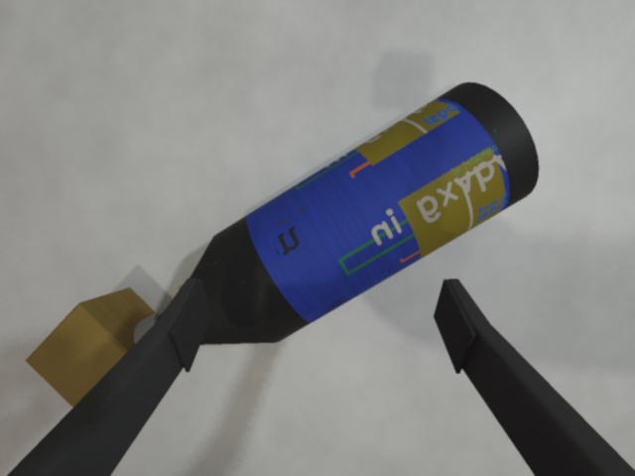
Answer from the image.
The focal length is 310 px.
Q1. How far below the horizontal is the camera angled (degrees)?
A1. 87°

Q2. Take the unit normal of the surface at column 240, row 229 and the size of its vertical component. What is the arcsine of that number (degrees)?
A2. 36°

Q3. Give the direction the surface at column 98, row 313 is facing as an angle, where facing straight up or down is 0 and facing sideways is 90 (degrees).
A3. 89°

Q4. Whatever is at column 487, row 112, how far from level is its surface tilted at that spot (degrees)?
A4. 21°

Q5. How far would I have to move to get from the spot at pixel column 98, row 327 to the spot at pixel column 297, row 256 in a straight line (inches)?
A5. 5 inches

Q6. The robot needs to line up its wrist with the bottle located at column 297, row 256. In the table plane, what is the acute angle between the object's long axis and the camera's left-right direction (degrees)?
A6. 31°

